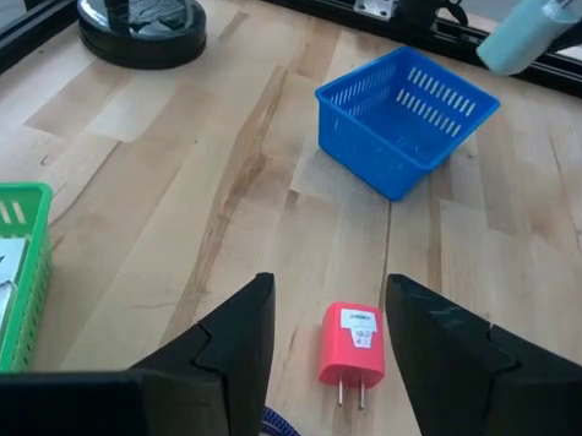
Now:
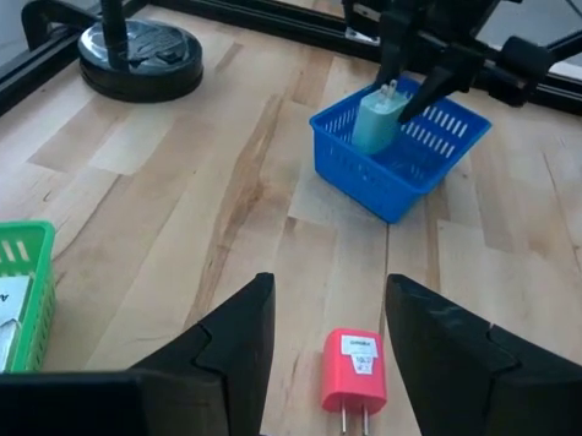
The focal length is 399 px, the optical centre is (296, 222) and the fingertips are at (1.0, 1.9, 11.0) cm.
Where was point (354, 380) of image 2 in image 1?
[352, 353]
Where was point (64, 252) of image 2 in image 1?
[62, 216]
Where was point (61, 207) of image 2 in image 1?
[60, 171]
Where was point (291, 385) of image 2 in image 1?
[288, 356]
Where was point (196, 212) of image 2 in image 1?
[197, 182]
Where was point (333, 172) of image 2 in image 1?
[338, 146]
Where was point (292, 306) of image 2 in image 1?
[292, 281]
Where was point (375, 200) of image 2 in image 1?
[378, 176]
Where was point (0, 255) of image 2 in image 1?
out of view
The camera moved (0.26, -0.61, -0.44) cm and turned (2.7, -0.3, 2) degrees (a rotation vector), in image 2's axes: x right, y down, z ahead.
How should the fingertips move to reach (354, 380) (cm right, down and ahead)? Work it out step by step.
In image 1: (352, 353)
Lens distortion: small
Without the rotation = (352, 353) rotated by (-2.7, 0.3, -2) degrees = (360, 372)
Disparity in y = 372 - 380 = -8 px, too small to triangulate
Depth by eye ≈ 21.1 cm
Right of the camera = (x - centre x) × depth / focal length = (354 - 296) × 21.1 / 399 = 3.1 cm
Down from the camera = (y - centre y) × depth / focal length = (380 - 222) × 21.1 / 399 = 8.4 cm
Offset = (right, down, depth) - fingertips = (3.1, 8.4, 21.1) - (1.0, 1.9, 11.0) = (2.1, 6.5, 10.1) cm
If I closed now, would that point be between the fingertips? no
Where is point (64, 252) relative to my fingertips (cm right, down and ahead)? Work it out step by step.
In image 1: (62, 216)
Lens distortion: small
Without the rotation = (62, 216) rotated by (-2.7, 0.3, -2) degrees = (65, 243)
Disparity in y = 243 - 252 = -9 px, too small to triangulate
Depth by eye ≈ 27.0 cm
Right of the camera ≈ -15.9 cm
Down from the camera ≈ 2.1 cm
Offset = (right, down, depth) - fingertips = (-15.9, 2.1, 27.0) - (1.0, 1.9, 11.0) = (-16.9, 0.2, 16.0) cm
If I closed now, would that point be between the fingertips? no
